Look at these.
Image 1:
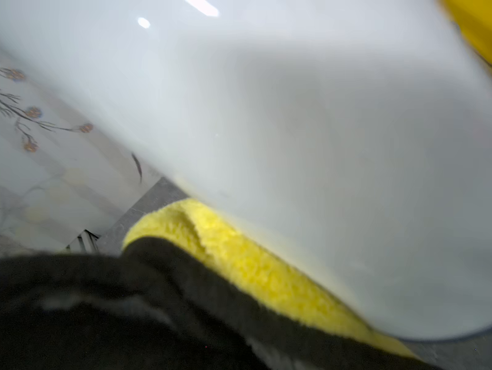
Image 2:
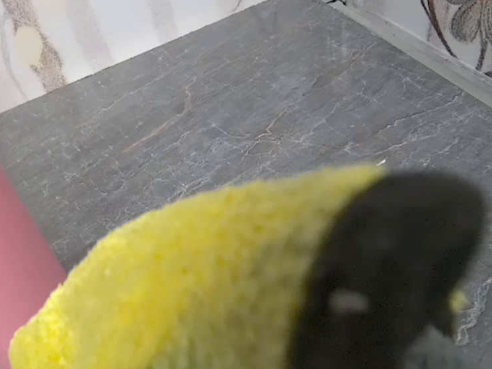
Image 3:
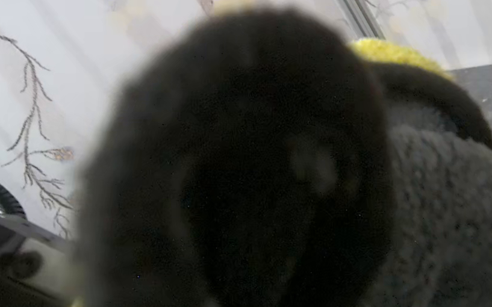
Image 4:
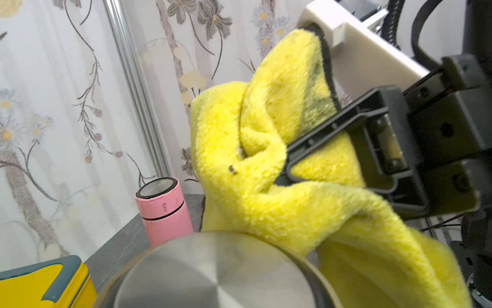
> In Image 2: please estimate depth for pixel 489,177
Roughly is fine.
14 inches
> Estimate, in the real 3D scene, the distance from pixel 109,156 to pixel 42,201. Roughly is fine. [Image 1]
6 inches
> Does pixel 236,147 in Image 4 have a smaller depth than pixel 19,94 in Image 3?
yes
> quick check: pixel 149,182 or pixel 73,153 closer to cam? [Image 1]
pixel 73,153
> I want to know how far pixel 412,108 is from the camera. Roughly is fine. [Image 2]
16 inches
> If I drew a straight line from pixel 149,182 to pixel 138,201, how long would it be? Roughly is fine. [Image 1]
3 inches
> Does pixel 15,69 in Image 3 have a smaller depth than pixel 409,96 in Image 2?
no
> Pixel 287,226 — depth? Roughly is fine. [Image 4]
4 inches
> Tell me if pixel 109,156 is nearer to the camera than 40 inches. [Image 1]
yes
